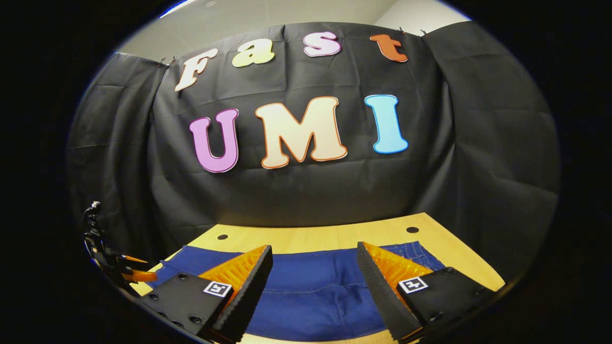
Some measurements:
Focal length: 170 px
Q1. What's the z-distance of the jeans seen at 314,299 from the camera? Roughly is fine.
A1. Its depth is about 31 centimetres.

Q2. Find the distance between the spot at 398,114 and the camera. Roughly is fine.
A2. 65 centimetres.

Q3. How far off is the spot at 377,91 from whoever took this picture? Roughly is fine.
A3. The camera is 65 centimetres from the spot at 377,91.

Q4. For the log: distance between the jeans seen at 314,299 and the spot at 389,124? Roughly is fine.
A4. 77 centimetres

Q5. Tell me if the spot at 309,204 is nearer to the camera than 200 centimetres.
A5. yep

